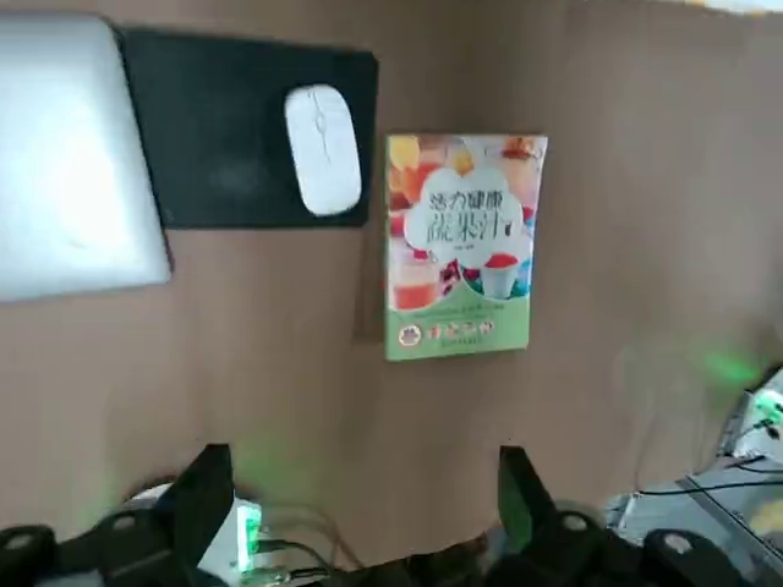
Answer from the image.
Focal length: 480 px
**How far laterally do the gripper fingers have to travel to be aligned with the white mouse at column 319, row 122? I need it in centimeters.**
Left 6.1cm

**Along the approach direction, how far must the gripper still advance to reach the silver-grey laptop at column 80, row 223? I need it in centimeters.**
25.2cm

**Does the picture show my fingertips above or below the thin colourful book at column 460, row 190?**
Below

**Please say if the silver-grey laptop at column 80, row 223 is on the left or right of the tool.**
Left

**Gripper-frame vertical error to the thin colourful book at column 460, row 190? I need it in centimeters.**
Up 12.1cm

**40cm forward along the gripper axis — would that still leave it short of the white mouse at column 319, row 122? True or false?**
False

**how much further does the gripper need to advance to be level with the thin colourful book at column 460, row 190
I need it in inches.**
14.1in

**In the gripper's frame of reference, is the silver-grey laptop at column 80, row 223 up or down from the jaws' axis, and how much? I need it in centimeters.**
Up 8.5cm

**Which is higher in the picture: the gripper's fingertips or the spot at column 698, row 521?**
The gripper's fingertips

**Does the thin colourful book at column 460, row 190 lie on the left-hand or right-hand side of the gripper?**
Right

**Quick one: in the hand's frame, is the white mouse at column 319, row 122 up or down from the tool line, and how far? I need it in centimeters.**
Up 17.1cm

